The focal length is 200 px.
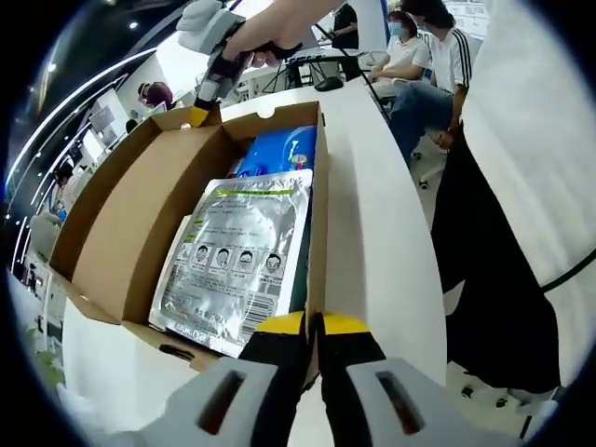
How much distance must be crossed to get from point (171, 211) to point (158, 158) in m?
0.113

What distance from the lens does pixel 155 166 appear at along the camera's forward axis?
0.197 metres

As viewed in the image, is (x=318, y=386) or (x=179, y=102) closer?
(x=318, y=386)

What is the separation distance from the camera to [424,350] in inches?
5.02

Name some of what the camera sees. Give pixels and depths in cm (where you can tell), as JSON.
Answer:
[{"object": "silver pouch", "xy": [237, 260], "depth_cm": 14.3}, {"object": "box", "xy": [318, 233]}]

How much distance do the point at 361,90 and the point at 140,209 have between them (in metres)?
0.601

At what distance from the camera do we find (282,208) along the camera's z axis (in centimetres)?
16.3

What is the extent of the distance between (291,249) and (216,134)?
218 millimetres

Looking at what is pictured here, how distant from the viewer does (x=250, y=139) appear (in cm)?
27.1

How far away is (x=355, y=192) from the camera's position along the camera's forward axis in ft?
0.794

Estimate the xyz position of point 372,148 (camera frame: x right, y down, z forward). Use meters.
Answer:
(0.103, -0.129, 0.288)

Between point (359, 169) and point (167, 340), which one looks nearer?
point (167, 340)

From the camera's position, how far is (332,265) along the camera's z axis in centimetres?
19.3

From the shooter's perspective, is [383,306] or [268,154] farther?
[268,154]

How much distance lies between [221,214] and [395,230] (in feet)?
0.585

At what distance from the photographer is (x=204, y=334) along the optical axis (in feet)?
0.371

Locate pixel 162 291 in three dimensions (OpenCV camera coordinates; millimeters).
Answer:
(-128, 55, 132)

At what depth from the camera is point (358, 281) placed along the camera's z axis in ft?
0.587
